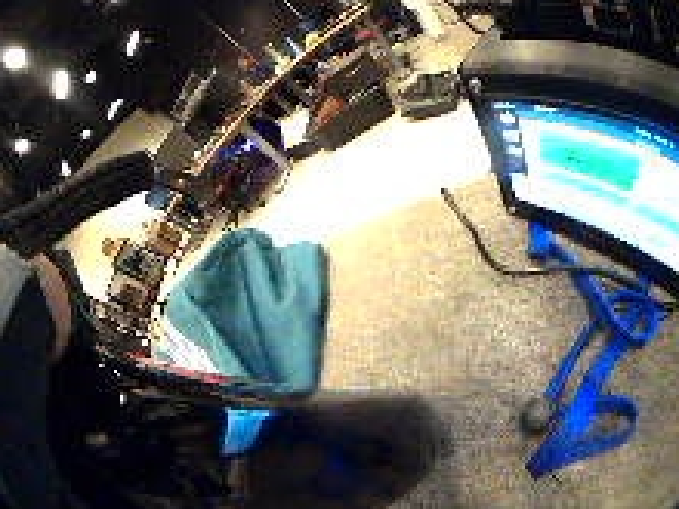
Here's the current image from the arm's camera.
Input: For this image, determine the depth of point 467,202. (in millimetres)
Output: 153
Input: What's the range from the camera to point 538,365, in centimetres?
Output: 8.3
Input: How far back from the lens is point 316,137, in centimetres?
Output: 149.9
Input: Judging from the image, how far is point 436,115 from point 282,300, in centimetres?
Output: 128.3
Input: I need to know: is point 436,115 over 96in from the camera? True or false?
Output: False.
